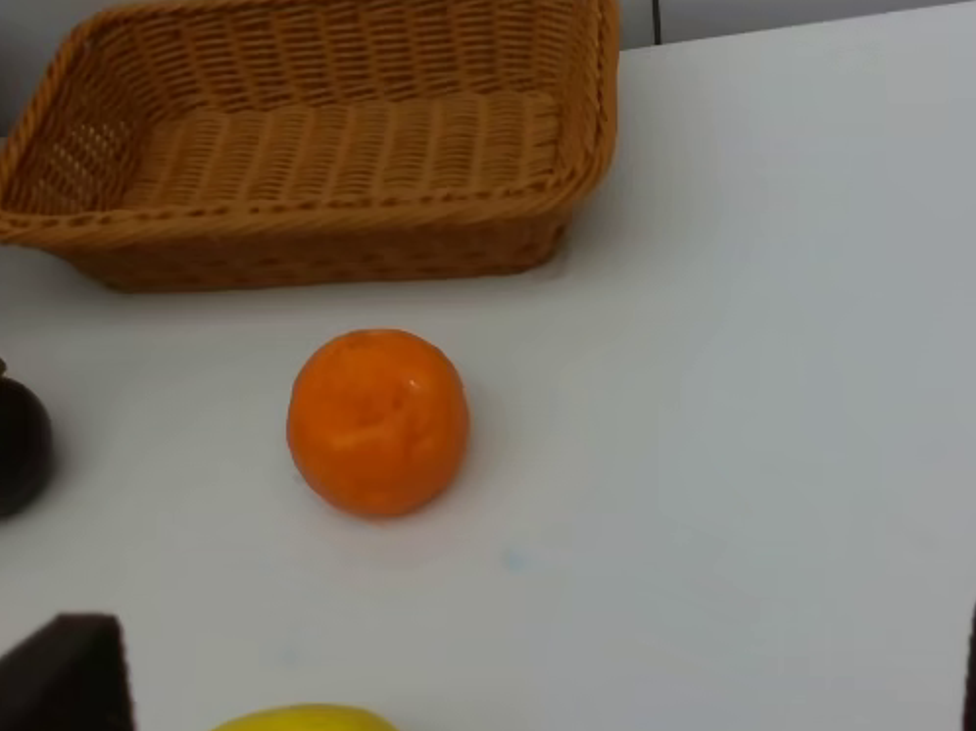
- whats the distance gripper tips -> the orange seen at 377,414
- 330 millimetres
